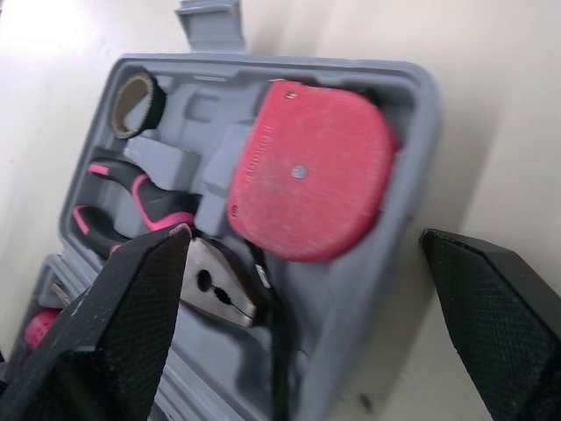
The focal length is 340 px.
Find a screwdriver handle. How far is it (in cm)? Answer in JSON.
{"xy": [96, 230], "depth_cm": 19.2}
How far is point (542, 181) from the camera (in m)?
0.090
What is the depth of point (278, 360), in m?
0.110
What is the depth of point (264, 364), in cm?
11.4
